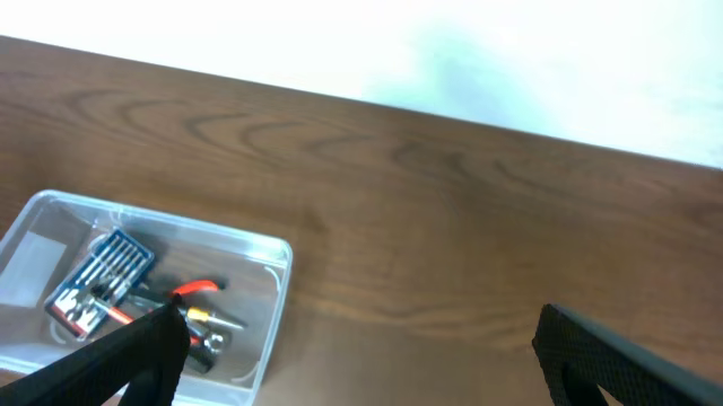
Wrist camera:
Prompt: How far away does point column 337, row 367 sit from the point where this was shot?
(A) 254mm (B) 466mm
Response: (B)

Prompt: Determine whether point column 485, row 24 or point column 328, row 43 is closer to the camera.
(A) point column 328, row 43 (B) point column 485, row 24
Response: (B)

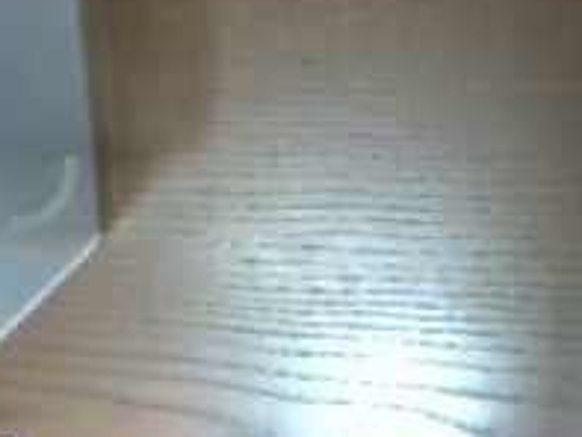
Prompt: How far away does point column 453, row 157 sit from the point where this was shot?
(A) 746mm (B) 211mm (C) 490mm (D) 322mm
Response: (D)

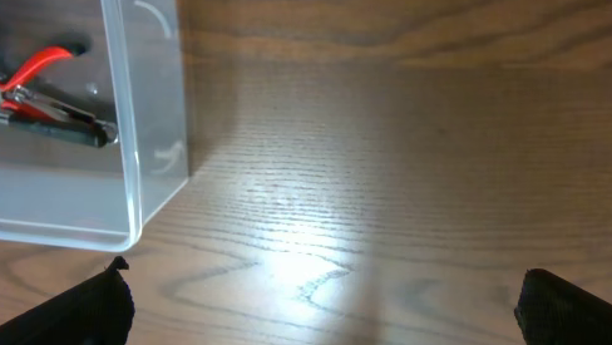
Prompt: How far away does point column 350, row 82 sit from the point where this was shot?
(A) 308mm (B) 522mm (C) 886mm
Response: (A)

